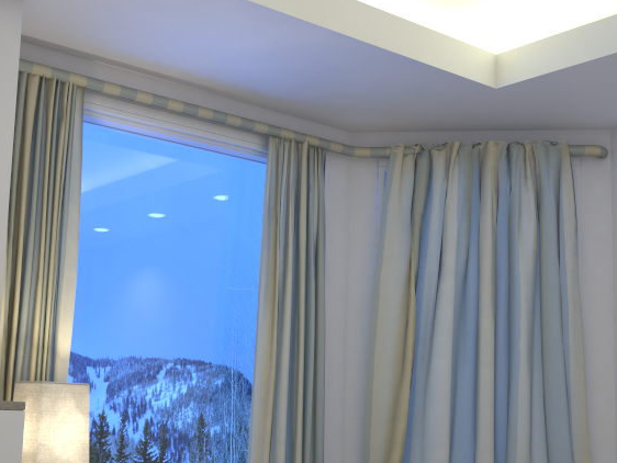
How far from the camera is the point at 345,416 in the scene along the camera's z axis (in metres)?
4.54

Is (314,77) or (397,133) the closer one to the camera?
(314,77)

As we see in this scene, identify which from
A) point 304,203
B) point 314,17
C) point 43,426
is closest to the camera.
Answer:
point 43,426

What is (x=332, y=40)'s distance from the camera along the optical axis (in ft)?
11.9

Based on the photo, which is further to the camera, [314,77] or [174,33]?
[314,77]

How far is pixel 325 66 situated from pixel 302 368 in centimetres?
131

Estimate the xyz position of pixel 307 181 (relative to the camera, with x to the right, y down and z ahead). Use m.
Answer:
(0.00, -0.23, 4.51)

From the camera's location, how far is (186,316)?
413 centimetres

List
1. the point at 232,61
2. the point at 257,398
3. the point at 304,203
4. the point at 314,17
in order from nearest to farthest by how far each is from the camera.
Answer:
the point at 314,17 → the point at 232,61 → the point at 257,398 → the point at 304,203

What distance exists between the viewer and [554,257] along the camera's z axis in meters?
4.45

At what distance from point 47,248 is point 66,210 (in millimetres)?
169

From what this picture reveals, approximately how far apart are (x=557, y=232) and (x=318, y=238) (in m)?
1.08

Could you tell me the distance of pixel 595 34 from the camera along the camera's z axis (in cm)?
380

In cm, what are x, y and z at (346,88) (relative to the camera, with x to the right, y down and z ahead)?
(16, -61, 417)

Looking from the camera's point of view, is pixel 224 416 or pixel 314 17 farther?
pixel 224 416

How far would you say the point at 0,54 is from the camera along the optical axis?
10.6 ft

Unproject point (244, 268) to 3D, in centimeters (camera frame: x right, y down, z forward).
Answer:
(-29, 17, 436)

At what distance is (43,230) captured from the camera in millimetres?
3579

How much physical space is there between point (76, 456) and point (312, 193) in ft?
5.78

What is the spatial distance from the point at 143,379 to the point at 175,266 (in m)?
0.50

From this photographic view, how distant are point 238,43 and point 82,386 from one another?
1.40 m

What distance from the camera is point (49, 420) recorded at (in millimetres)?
3186

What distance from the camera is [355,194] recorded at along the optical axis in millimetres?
4737
